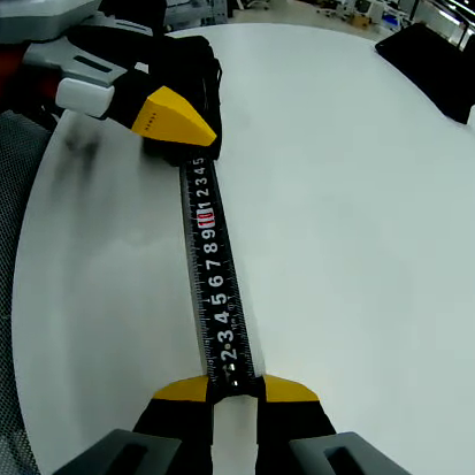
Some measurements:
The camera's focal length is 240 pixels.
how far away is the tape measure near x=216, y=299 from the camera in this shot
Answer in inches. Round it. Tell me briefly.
The distance from the camera to the tape measure near x=216, y=299 is 5 in.
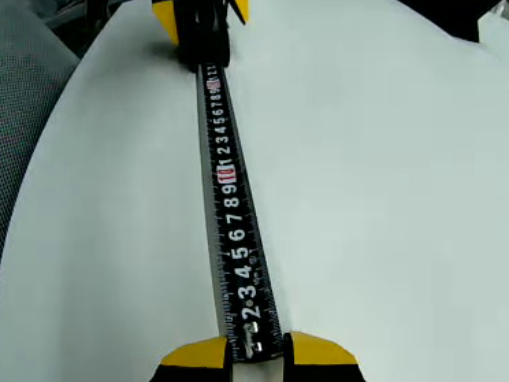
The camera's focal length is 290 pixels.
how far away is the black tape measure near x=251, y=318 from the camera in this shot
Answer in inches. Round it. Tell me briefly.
The distance from the camera to the black tape measure near x=251, y=318 is 5 in.
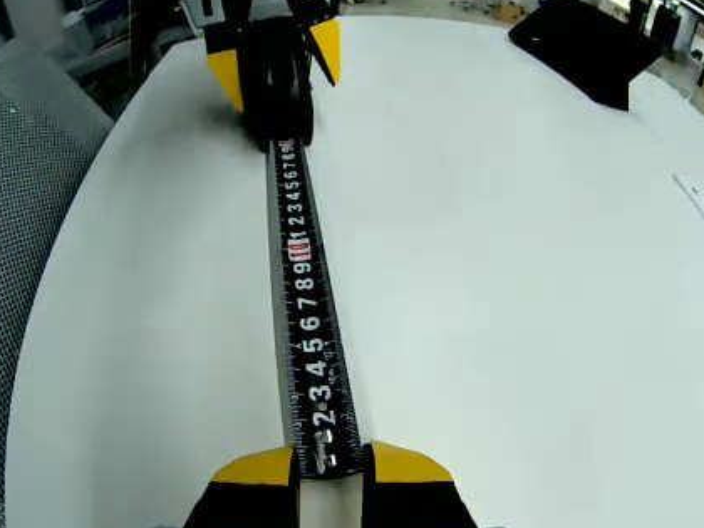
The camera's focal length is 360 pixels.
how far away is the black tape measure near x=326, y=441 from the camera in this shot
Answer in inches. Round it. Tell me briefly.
The distance from the camera to the black tape measure near x=326, y=441 is 5 in.
